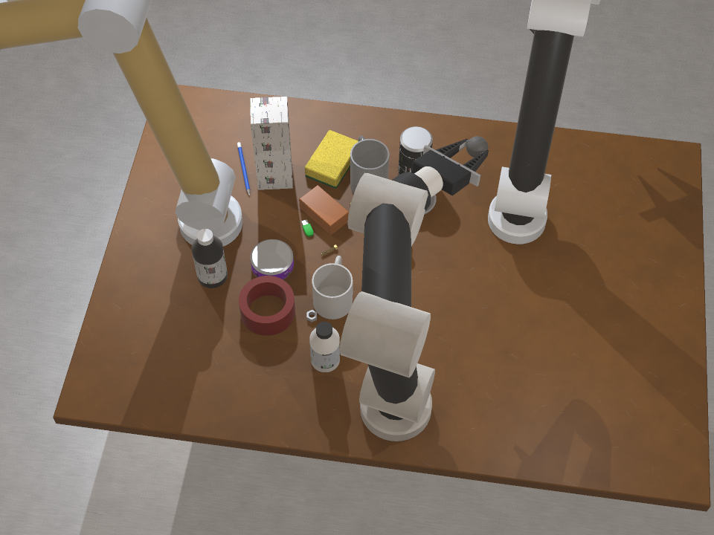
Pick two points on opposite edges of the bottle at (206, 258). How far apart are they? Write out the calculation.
True size ≈ 5.8 cm
Opposite edges: (194, 261), (224, 255)
Size in the image = √((224 − 194)² + (261 − 255)²) = 31 px
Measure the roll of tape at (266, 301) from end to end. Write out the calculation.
True size ≈ 11.6 cm
Opposite edges: (264, 275), (269, 335)
Size in the image = √((269 − 264)² + (335 − 275)²) = 60 px
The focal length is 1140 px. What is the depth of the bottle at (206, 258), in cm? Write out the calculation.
Distance = focal length × true size ÷ size in the image = 1140 × 5.8 ÷ 31 = 213.3 cm
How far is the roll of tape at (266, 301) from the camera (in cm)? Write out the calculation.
Distance = focal length × true size ÷ size in the image = 1140 × 11.6 ÷ 60 = 220.4 cm
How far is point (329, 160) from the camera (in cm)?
237.8
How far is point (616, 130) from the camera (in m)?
3.274
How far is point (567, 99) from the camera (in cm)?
333.7
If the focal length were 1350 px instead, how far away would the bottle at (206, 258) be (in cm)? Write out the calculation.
Distance = focal length × true size ÷ size in the image = 1350 × 5.8 ÷ 31 = 252.6 cm
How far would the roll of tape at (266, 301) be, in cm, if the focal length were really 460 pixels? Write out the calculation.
Distance = focal length × true size ÷ size in the image = 460 × 11.6 ÷ 60 = 88.9 cm
